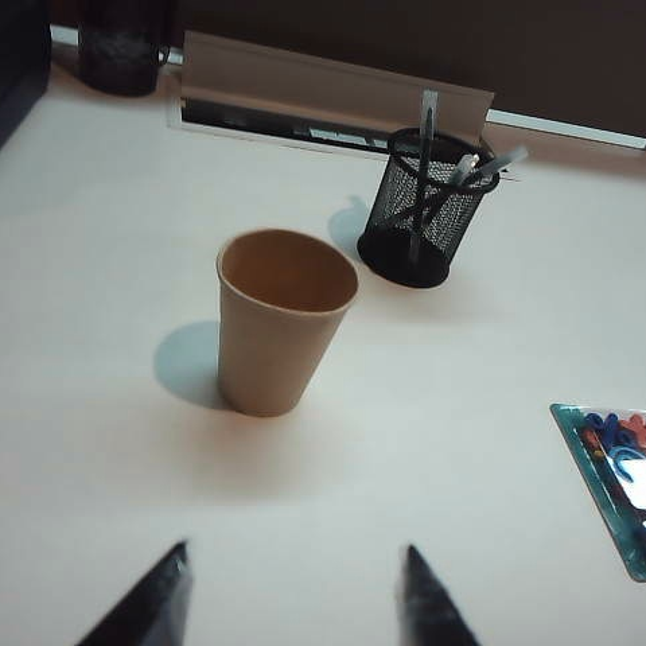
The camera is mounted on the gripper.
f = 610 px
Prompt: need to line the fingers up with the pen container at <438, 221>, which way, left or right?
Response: Right.

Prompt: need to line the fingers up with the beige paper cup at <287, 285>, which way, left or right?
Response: Left.

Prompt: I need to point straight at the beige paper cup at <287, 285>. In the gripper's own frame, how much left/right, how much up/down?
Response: Left 3.4 cm; down 7.8 cm.

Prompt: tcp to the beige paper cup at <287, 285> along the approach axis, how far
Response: 26.7 cm.

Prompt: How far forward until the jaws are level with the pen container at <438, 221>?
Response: 38.1 cm.

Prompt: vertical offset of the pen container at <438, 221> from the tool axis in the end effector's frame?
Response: Down 7.7 cm.

